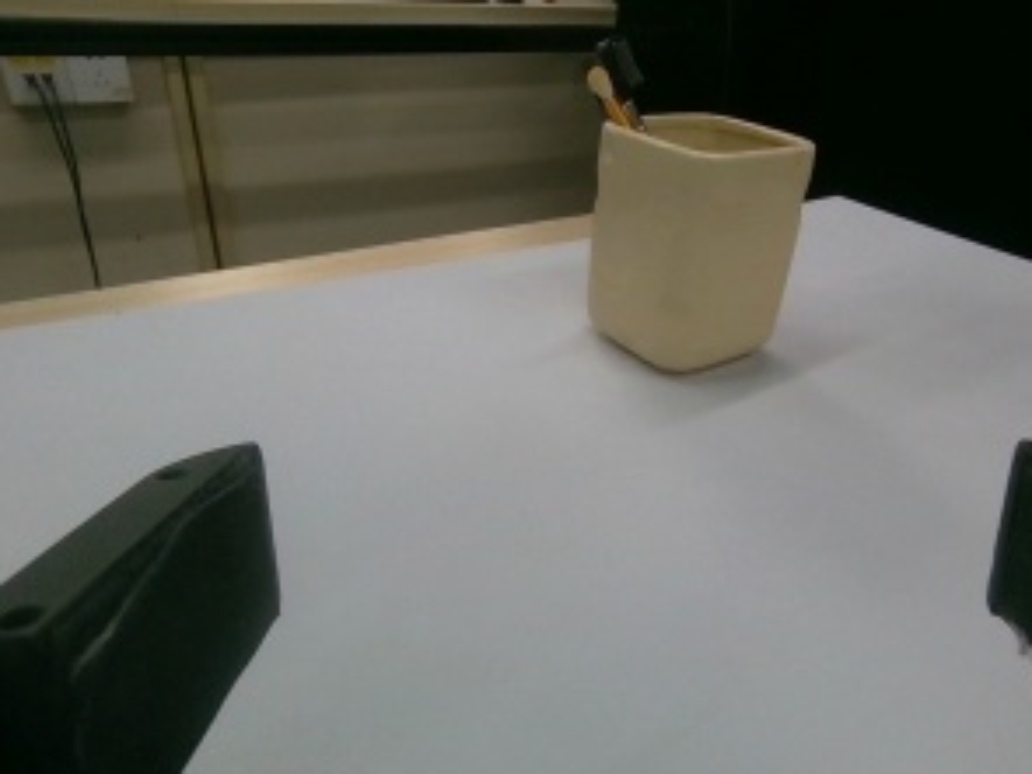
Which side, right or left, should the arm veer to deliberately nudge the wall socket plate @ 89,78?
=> Left.
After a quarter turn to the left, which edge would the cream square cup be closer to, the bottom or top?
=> Top.
